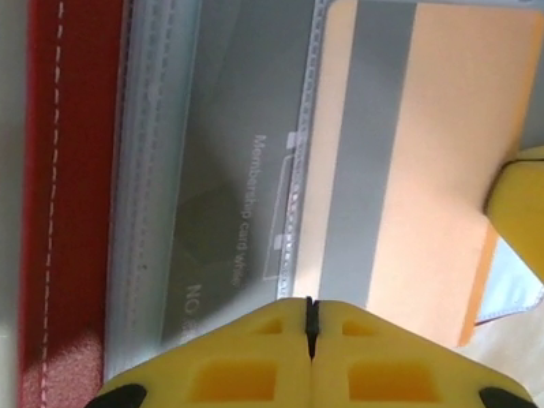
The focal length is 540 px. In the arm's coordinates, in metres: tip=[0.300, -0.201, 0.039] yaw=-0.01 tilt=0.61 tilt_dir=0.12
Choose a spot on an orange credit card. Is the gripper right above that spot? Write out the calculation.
Orange credit card: at (454, 156)
Spot straight below the gripper: (274, 288)
Gap right in the image ≈ 0.045 m
Gap up in the image ≈ 0.017 m
Image right, in the arm's axes = (cos(yaw), sin(yaw)) = (cos(-0.01), sin(-0.01)) = (1.000, -0.010)
Image up, in the arm's axes = (-sin(yaw), cos(yaw)) = (0.010, 1.000)
Move = gap right × image right + gap up × image up = 0.045 × (1.000, -0.010) + 0.017 × (0.010, 1.000) = (0.045, 0.017) m
Goal = tip + move = (0.300, -0.201) + (0.045, 0.017) = (0.345, -0.184) m
Distance to move = √(0.045² + 0.017²) = 0.048 m
Lined up (within 0.02 m)? 0.048 ≥ 0.02, so no
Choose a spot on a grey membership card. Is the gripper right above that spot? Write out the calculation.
Grey membership card: at (243, 171)
Spot straight below the gripper: (274, 288)
Gap right in the image ≈ -0.005 m
Gap up in the image ≈ 0.026 m
Image right, in the arm's axes = (cos(yaw), sin(yaw)) = (cos(-0.01), sin(-0.01)) = (1.000, -0.010)
Image up, in the arm's axes = (-sin(yaw), cos(yaw)) = (0.010, 1.000)
Move = gap right × image right + gap up × image up = -0.005 × (1.000, -0.010) + 0.026 × (0.010, 1.000) = (-0.005, 0.026) m
Goal = tip + move = (0.300, -0.201) + (-0.005, 0.026) = (0.295, -0.175) m
Distance to move = √((-0.005)² + 0.026²) = 0.026 m
Lined up (within 0.02 m)? 0.026 ≥ 0.02, so no
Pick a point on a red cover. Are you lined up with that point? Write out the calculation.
Red cover: at (74, 143)
Spot straight below the gripper: (274, 288)
Gap right in the image ≈ -0.029 m
Gap up in the image ≈ 0.035 m
Image right, in the arm's axes = (cos(yaw), sin(yaw)) = (cos(-0.01), sin(-0.01)) = (1.000, -0.010)
Image up, in the arm's axes = (-sin(yaw), cos(yaw)) = (0.010, 1.000)
Move = gap right × image right + gap up × image up = -0.029 × (1.000, -0.010) + 0.035 × (0.010, 1.000) = (-0.029, 0.035) m
Goal = tip + move = (0.300, -0.201) + (-0.029, 0.035) = (0.271, -0.166) m
Distance to move = √((-0.029)² + 0.035²) = 0.045 m
Lined up (within 0.02 m)? 0.045 ≥ 0.02, so no
